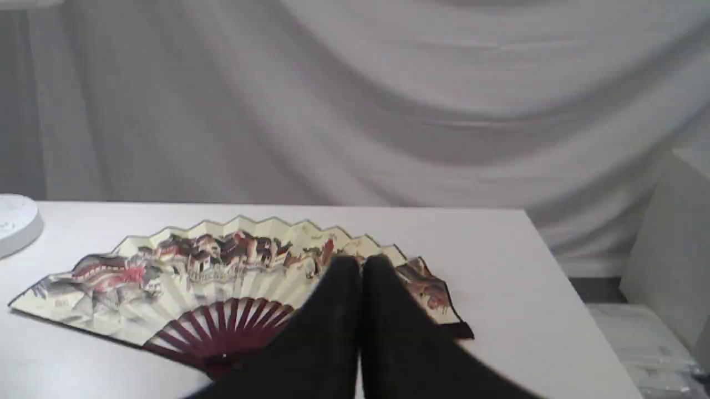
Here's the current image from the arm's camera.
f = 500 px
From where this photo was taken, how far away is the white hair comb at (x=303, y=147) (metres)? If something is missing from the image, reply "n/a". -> n/a
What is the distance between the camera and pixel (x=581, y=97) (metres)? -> Approx. 1.50 m.
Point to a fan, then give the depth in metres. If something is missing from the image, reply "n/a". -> (x=222, y=277), 0.72 m
